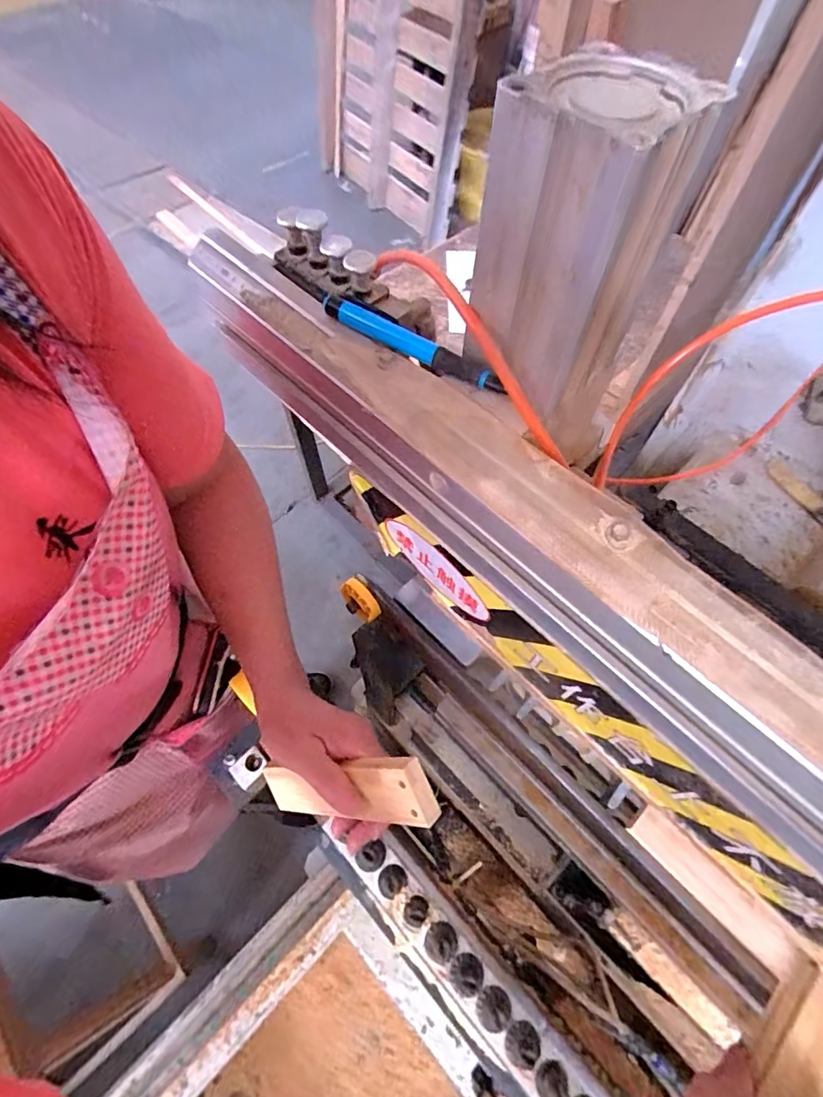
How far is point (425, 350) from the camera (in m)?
0.271
